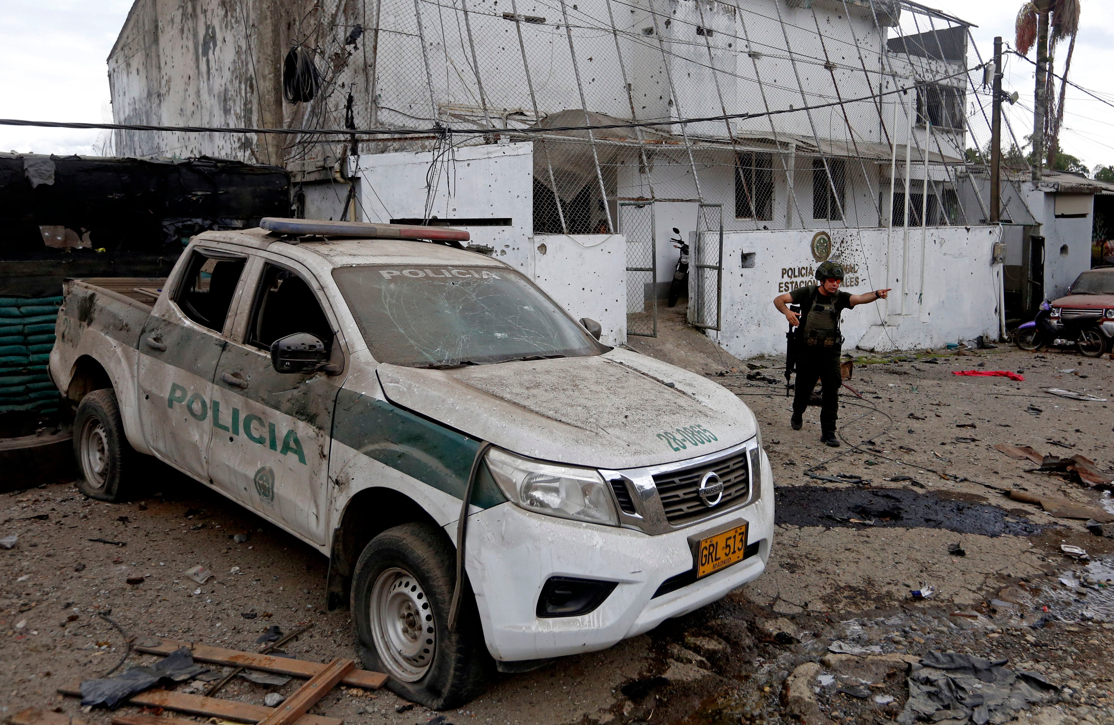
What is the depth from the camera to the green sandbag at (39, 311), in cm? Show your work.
Edges: (20, 311), (58, 309)
Actual size across the line of sight ≈ 33.8 cm
Apparent size = sqrt((58 - 20)^2 + (311 - 309)^2) = 38 px
Focal length ≈ 770 px
Distance from the camera = focal length * actual size / apparent size = 770 * 33.8 / 38 = 684.9 cm
